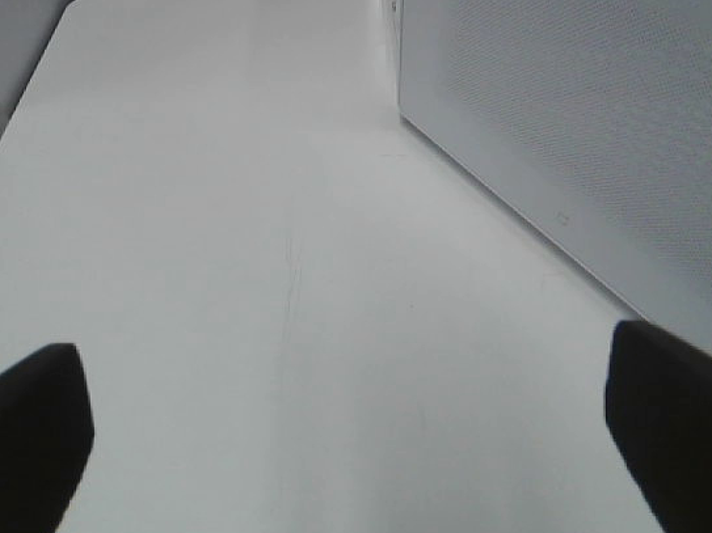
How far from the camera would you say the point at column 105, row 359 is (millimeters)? ~417 mm.
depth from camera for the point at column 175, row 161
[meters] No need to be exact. ~0.52 m.
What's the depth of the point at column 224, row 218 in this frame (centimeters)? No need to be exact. ~49 cm.
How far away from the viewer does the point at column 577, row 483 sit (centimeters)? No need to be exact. ~37 cm.
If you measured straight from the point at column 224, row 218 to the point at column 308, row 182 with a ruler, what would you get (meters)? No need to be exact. ~0.07 m.
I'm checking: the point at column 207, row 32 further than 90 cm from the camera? No.
